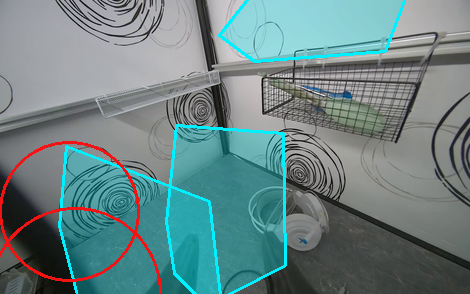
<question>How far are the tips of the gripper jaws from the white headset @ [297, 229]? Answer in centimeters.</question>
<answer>36 cm</answer>
